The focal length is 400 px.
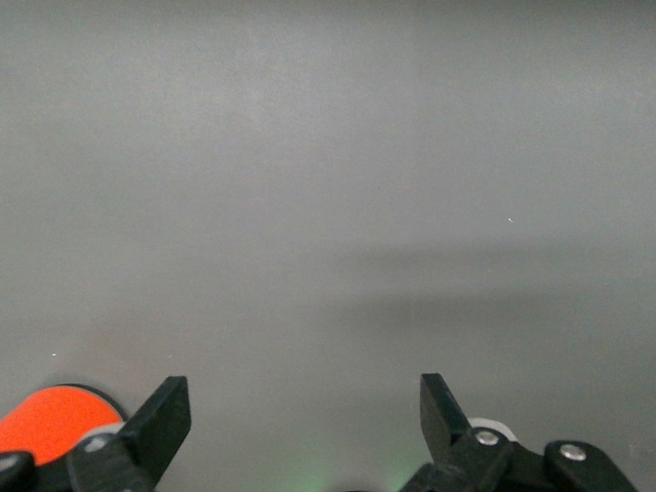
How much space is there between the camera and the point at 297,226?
22.14 inches

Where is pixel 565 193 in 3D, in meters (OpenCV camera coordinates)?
(0.325, -0.079, 0.547)

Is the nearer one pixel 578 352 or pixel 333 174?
pixel 333 174

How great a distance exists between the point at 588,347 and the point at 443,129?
401 mm

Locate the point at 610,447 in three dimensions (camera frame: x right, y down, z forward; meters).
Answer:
(0.453, 0.320, 0.640)

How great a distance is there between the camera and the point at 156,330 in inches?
23.78

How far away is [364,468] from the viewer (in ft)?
2.157

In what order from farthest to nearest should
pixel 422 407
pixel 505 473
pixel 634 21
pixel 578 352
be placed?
pixel 578 352 > pixel 634 21 > pixel 422 407 > pixel 505 473

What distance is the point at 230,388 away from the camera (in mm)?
626

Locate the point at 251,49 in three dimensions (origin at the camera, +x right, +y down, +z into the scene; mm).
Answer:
(-102, -258, 507)

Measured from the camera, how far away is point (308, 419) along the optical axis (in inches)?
25.07

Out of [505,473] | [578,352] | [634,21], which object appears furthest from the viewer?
[578,352]

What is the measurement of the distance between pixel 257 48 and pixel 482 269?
42.9 cm

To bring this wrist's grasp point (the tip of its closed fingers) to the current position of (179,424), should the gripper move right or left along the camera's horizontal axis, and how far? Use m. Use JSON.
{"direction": "left", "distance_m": 0.045}

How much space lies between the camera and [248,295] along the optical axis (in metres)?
0.588

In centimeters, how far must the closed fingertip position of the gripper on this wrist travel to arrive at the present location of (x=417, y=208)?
42.9

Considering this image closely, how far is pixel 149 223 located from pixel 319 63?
1.059 ft

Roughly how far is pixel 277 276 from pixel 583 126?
46.6 centimetres

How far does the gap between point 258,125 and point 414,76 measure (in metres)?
0.214

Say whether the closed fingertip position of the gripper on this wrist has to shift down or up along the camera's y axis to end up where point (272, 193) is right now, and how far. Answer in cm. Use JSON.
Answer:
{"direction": "up", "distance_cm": 14.2}

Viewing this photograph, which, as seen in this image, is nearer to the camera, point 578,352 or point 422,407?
point 422,407

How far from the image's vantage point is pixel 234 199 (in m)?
0.555

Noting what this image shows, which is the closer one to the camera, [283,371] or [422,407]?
[422,407]

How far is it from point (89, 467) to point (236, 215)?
1.578ft

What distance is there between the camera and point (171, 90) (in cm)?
52.1

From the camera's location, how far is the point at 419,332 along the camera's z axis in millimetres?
599

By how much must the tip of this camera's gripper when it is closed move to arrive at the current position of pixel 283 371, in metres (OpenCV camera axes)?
(-0.064, 0.126, 0.453)
